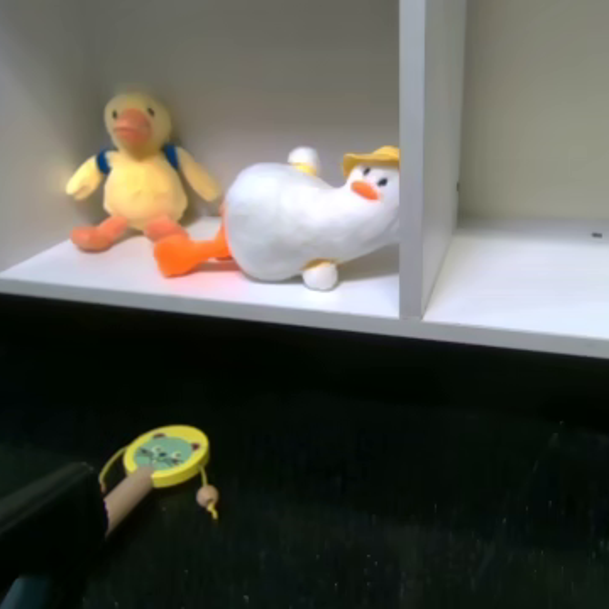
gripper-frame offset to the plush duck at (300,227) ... left by 1.8 inches, down by 1.7 inches and forward by 9.8 inches
